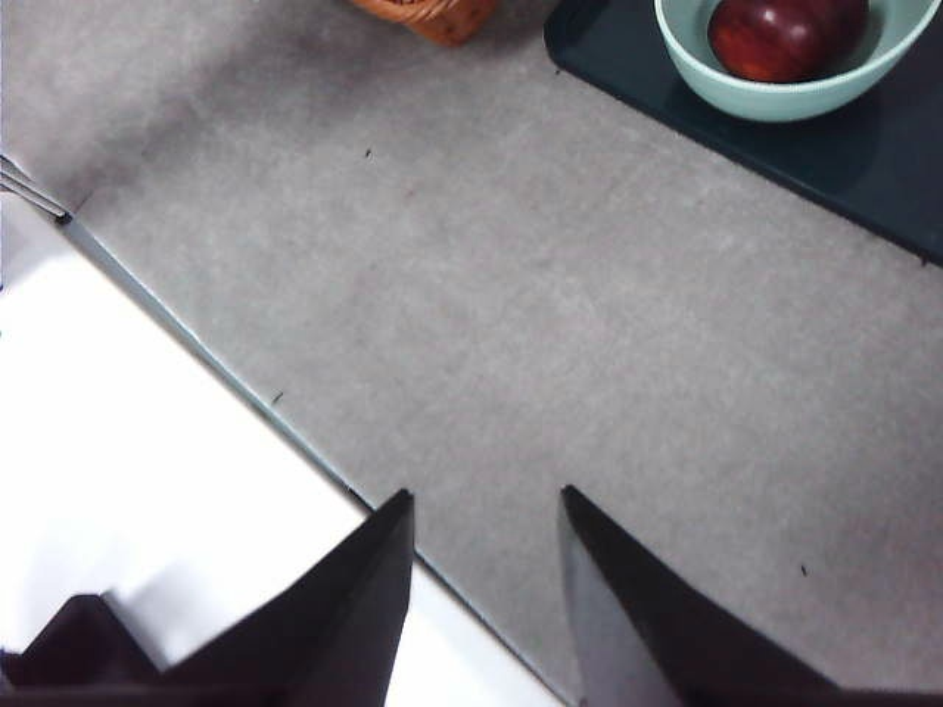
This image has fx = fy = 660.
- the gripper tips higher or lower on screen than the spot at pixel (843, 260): Lower.
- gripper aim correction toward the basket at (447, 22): 2.1 centimeters left; 10.9 centimeters up.
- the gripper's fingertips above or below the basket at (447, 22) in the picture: Below.
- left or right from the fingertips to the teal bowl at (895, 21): Right.
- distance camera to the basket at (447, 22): 38.0 centimeters.
